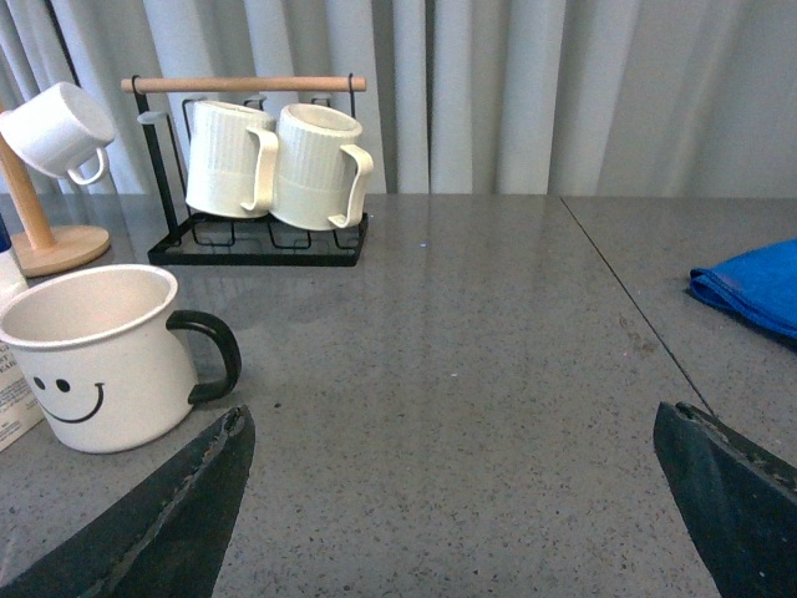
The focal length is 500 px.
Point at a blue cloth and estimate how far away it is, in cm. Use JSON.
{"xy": [752, 288], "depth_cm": 40.7}
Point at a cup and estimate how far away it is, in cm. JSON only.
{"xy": [94, 356], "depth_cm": 24.7}
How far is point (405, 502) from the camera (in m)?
0.259
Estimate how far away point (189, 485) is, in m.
0.074
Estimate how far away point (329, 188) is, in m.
0.437
